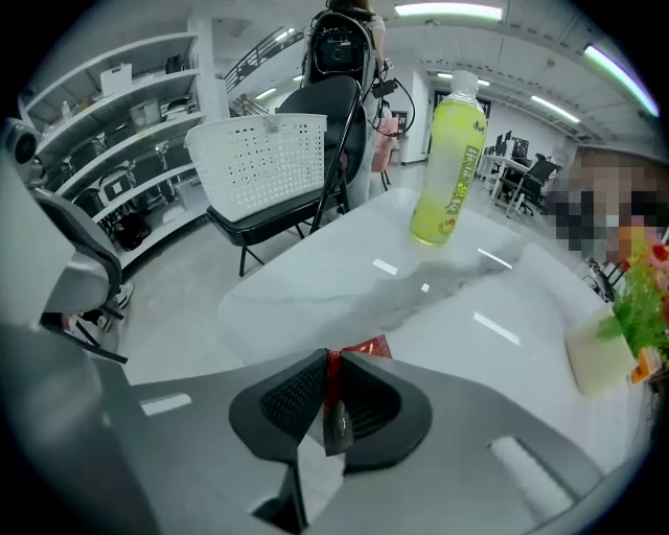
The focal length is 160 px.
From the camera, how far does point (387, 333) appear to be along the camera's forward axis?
0.123 meters

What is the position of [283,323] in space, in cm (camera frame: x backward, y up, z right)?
(-13.3, -4.5, -4.5)

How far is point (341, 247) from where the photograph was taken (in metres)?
0.206

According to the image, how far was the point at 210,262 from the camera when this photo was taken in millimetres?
891

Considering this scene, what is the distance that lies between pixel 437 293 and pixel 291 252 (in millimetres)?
180

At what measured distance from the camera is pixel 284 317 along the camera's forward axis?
13.7 centimetres

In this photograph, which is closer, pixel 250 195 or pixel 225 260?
pixel 250 195

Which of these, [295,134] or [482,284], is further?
[295,134]

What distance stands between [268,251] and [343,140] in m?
0.782

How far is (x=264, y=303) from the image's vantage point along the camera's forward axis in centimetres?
14.7

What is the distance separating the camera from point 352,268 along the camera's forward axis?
17.9 cm

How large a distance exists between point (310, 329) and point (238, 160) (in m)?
0.349

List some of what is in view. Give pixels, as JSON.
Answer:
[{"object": "red packet", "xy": [368, 346]}]

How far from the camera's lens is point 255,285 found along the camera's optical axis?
163 mm

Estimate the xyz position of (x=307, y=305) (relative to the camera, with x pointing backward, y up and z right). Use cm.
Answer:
(-14.5, -3.1, -2.6)

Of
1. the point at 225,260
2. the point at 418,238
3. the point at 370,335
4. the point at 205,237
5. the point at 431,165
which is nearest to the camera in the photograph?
the point at 370,335

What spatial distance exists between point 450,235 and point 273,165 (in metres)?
0.382

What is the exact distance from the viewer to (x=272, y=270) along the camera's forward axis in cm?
17.9
